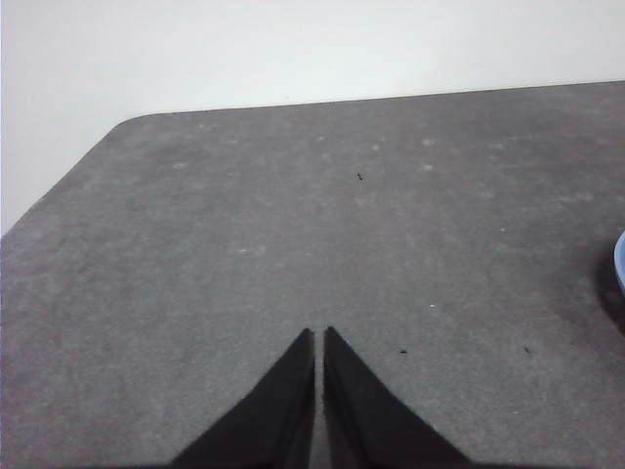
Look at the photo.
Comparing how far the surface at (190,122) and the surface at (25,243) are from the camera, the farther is the surface at (190,122).
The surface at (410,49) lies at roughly 26.1 in from the camera.
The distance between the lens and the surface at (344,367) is 3.8 in.
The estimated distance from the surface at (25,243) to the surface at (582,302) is 17.8 in.
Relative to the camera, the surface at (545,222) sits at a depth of 15.0 in.
